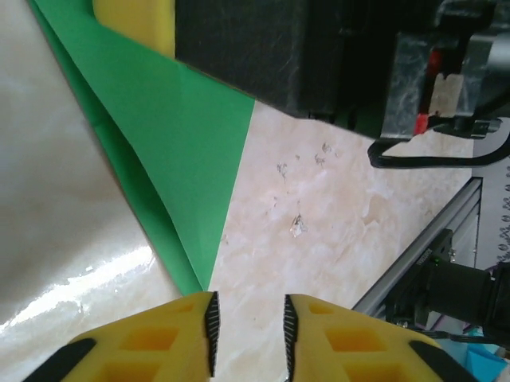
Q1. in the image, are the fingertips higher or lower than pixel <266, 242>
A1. In the image, the fingertips appear lower than pixel <266, 242>.

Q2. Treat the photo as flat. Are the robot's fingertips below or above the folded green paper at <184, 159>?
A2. The robot's fingertips appear below the folded green paper at <184, 159> in the photo.

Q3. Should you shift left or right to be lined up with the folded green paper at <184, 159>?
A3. Left, as far as I can tell.

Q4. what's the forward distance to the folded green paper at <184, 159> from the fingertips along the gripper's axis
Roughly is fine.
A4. Around 6 cm to go.

